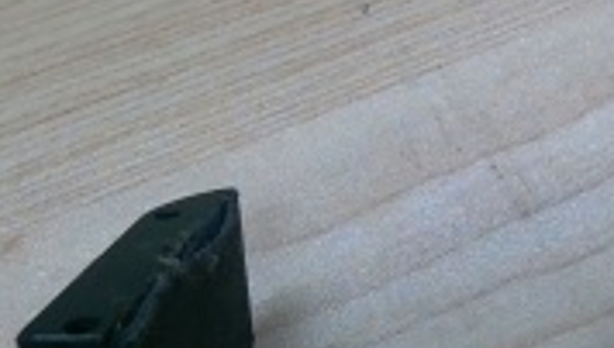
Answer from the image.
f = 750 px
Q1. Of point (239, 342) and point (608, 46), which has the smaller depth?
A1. Looks like point (239, 342).

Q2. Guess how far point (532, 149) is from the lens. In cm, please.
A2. Roughly 11.4 cm from the viewpoint.

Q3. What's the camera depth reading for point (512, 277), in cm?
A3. Estimated at 10.3 cm.

